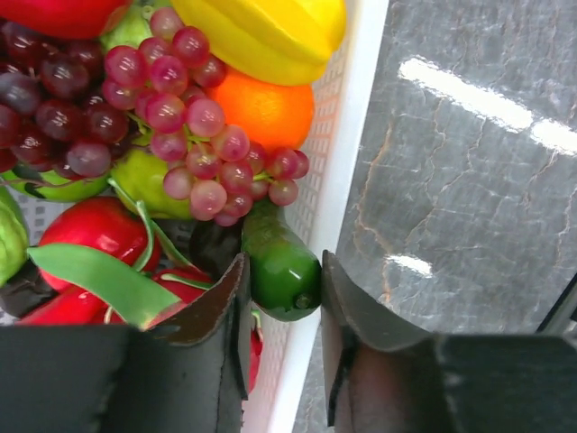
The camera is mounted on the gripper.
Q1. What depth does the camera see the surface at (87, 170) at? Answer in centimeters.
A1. 18.1

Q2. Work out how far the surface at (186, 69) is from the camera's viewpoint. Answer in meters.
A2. 0.168

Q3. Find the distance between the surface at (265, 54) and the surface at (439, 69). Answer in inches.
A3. 6.0

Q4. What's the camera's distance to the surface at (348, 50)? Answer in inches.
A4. 6.7

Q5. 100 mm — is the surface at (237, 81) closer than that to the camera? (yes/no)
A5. No

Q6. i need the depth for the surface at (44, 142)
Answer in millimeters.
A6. 177

